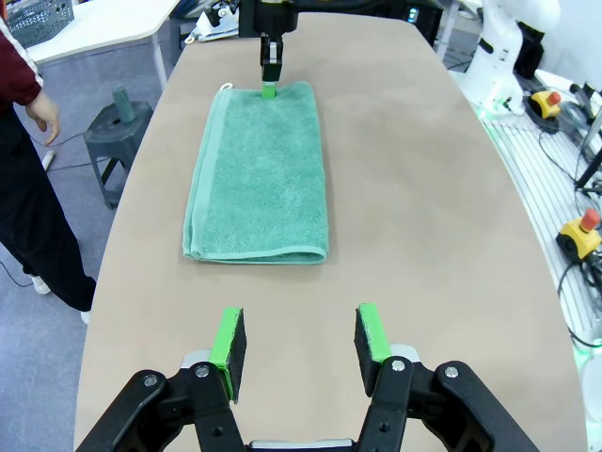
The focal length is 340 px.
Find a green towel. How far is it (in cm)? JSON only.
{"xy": [260, 174], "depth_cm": 45.2}
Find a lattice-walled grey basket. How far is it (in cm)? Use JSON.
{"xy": [42, 14], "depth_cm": 74.7}
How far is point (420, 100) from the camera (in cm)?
58.5
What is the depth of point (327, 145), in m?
0.498
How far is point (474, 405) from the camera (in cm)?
7.9
